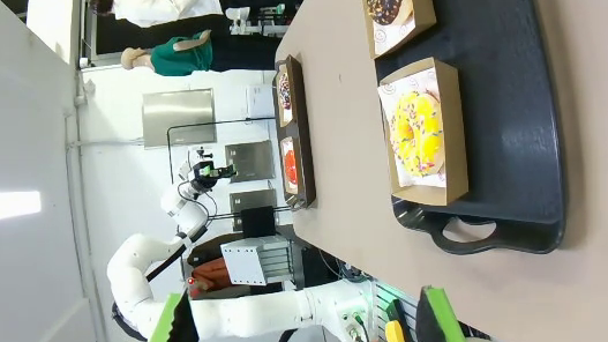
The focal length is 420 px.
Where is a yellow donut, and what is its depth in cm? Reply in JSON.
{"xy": [417, 135], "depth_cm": 43.0}
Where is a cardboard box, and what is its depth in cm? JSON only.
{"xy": [448, 77], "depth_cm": 38.6}
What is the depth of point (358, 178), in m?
0.72
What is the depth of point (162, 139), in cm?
423.2
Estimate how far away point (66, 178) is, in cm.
362.7
